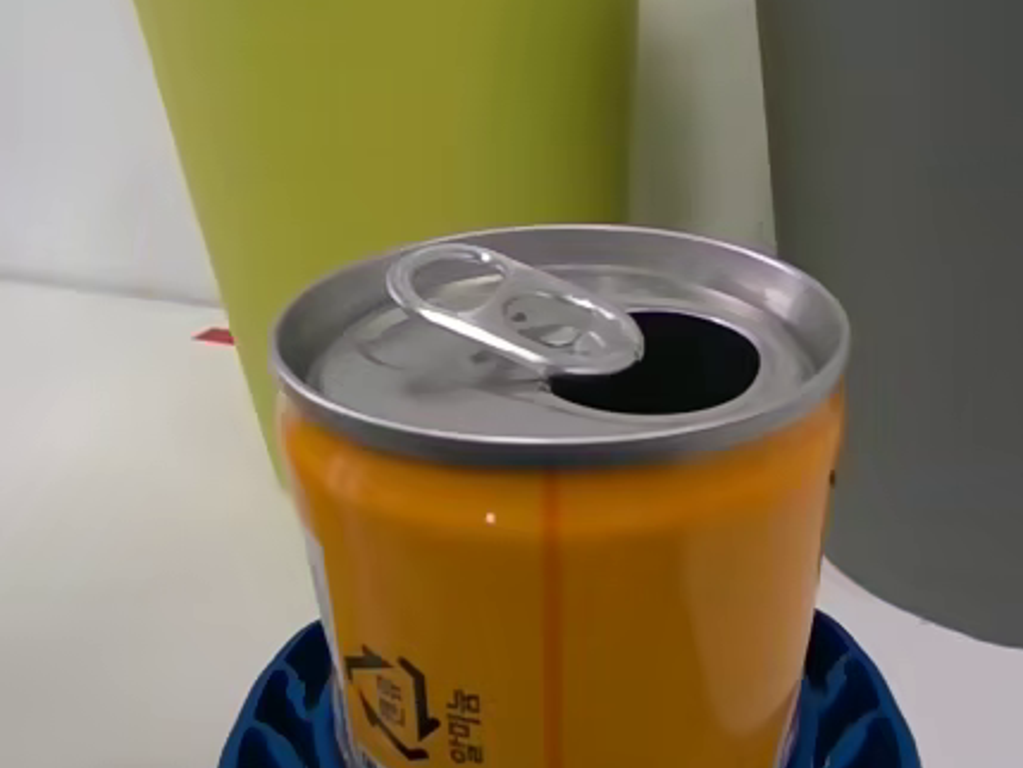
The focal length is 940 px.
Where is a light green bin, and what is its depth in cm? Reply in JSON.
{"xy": [382, 87], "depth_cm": 29.4}
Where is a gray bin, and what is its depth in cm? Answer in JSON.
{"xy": [955, 203], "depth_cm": 24.4}
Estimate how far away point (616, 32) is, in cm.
33.9
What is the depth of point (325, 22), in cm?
28.4
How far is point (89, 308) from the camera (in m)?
0.635
